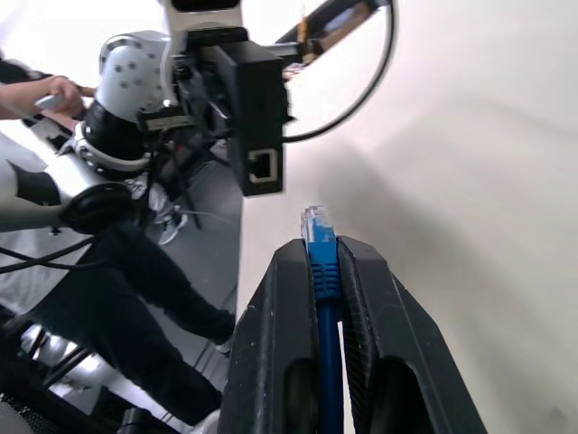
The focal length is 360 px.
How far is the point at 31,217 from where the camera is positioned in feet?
0.94

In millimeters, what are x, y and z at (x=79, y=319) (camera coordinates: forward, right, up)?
(809, -467, -238)

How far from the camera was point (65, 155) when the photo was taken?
0.32 meters

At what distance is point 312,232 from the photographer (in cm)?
9.4

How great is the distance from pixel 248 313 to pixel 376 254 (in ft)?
0.11

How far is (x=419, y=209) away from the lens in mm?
247

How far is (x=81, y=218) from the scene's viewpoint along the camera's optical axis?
0.31 metres

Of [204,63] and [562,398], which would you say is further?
[204,63]

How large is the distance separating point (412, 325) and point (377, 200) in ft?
0.73

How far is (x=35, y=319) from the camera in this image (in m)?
0.81

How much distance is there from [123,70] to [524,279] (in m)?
0.29

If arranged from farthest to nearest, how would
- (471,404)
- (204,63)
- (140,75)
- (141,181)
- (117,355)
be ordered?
(117,355)
(141,181)
(140,75)
(204,63)
(471,404)

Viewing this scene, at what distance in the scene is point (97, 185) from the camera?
313 mm

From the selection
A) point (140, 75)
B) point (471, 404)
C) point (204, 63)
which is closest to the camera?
point (471, 404)

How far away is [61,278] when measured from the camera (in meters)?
0.79

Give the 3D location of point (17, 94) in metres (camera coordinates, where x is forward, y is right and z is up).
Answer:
(0.893, -0.674, 0.309)

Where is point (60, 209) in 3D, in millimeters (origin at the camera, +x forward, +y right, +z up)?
(301, -190, 6)

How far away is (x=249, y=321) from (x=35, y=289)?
0.90 meters

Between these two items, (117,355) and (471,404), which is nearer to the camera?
(471,404)

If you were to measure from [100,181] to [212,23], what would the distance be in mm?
188

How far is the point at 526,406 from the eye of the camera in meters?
0.14

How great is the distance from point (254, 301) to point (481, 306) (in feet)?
0.51

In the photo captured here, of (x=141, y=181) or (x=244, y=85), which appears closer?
(x=244, y=85)
